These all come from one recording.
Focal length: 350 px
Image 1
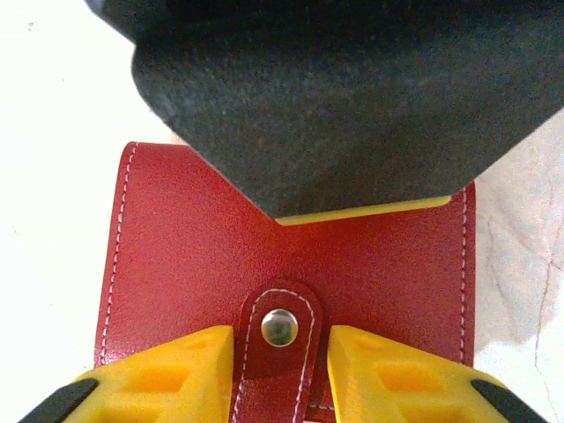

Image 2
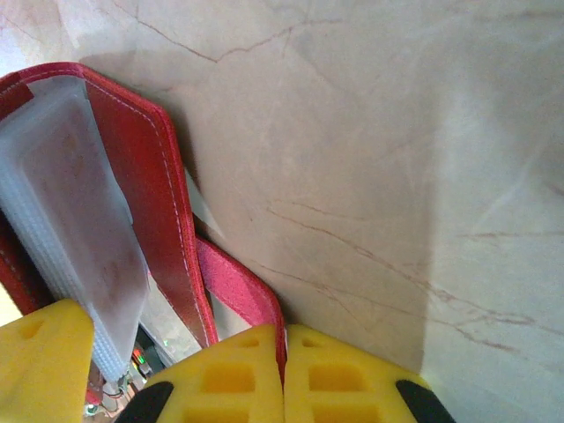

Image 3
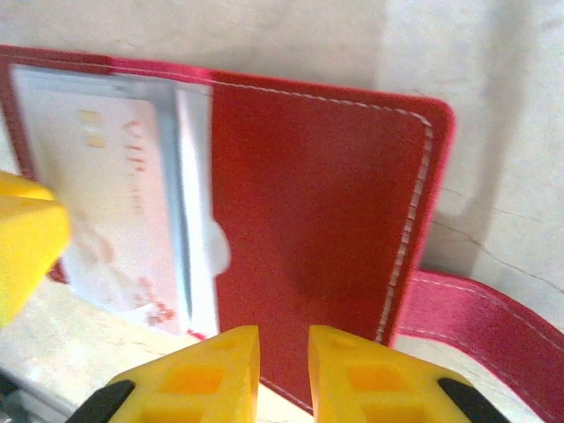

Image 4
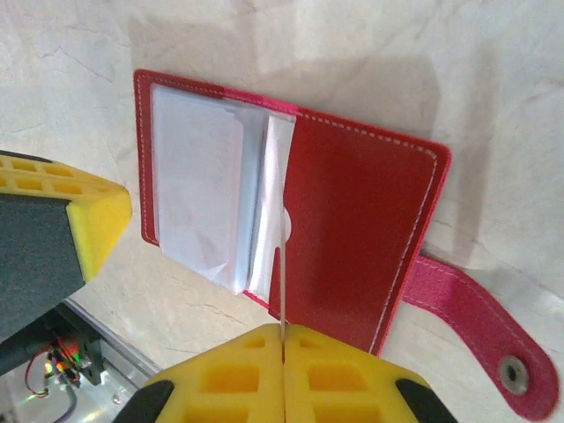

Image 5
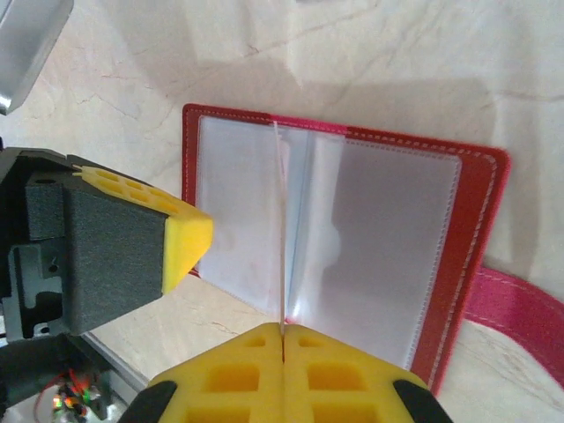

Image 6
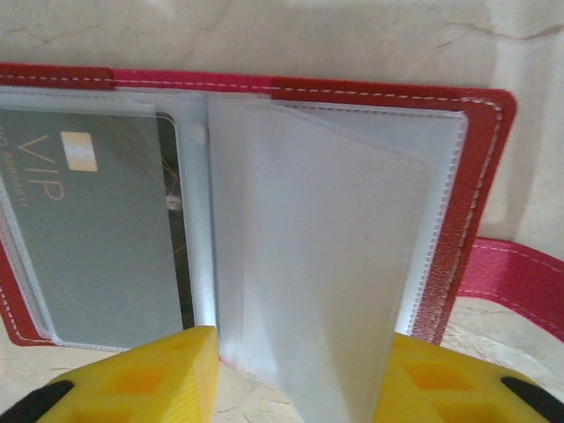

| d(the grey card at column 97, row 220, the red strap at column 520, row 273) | 12.9cm. |
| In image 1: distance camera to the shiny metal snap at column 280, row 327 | 9.1cm. |
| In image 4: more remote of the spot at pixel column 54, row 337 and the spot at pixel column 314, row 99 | The spot at pixel column 54, row 337. |
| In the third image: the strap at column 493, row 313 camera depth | 8.5cm. |
